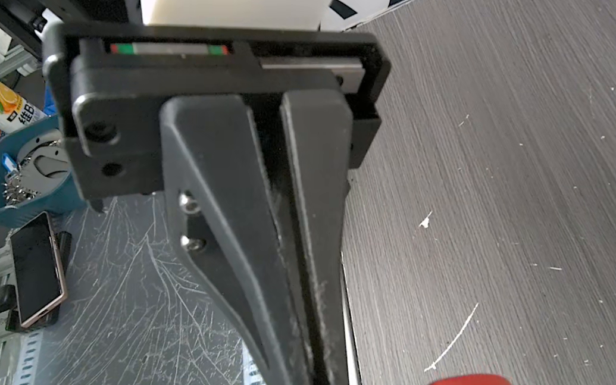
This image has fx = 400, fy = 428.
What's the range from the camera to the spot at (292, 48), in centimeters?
approximately 12.6 cm

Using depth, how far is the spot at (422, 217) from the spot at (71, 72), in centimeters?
approximately 38.3 cm

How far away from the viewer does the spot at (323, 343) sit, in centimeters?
approximately 9.6 cm

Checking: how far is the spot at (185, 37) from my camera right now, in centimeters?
approximately 11.1 cm

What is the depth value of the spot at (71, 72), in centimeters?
approximately 10.1 cm

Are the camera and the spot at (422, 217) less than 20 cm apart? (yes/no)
no

